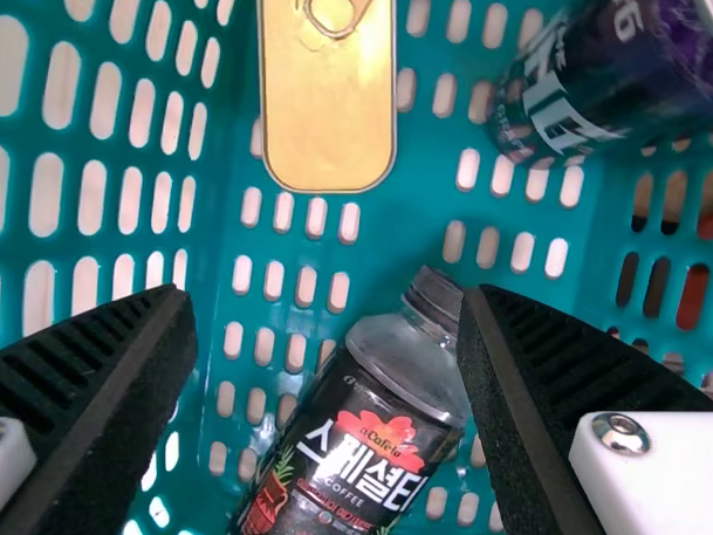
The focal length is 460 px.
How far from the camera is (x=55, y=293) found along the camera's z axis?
151 mm

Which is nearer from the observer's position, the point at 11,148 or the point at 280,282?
the point at 11,148

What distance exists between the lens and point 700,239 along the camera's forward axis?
0.164 metres

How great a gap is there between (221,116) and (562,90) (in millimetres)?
158

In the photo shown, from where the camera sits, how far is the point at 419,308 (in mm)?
195

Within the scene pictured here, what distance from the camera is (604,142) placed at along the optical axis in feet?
0.459

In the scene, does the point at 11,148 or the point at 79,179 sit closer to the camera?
the point at 11,148

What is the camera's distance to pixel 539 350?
9.3cm

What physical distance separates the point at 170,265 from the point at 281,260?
0.198 feet

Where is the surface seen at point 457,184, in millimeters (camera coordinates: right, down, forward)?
(52, -43, 235)

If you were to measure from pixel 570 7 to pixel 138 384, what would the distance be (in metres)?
0.143

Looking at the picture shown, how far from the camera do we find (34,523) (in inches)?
2.30

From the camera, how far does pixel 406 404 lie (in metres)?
0.181

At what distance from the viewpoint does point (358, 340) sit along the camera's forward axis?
19.5cm

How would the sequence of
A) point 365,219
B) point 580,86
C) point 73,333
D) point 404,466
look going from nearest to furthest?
point 73,333 < point 580,86 < point 404,466 < point 365,219

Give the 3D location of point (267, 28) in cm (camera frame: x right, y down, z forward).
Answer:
(-3.6, -9.8, 18.4)

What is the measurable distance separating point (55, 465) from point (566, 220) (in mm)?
231

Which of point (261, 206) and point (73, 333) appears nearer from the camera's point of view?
point (73, 333)

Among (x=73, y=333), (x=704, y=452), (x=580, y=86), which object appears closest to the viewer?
(x=704, y=452)

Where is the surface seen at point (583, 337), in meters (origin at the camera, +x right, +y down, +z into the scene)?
(0.048, 0.015, 0.095)

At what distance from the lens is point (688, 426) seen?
6.5 cm

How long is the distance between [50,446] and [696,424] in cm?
9.5
